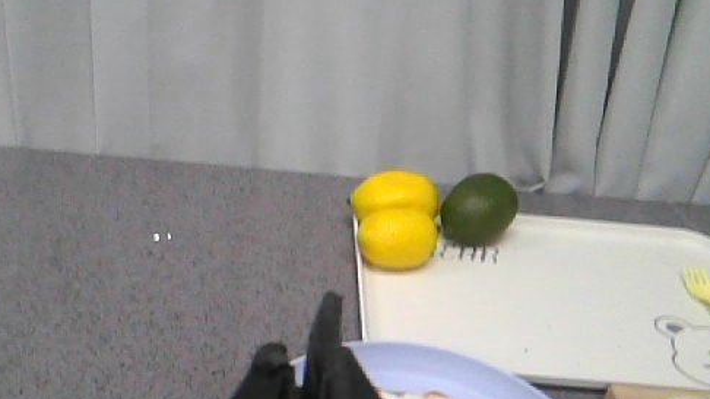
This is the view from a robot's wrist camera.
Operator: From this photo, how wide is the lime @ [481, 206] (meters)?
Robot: Approximately 0.078 m
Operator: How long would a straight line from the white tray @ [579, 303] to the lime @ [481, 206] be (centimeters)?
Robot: Approximately 12.4 cm
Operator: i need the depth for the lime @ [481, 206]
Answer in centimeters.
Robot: Approximately 68.2 cm
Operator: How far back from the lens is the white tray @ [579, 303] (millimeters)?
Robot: Approximately 639 mm
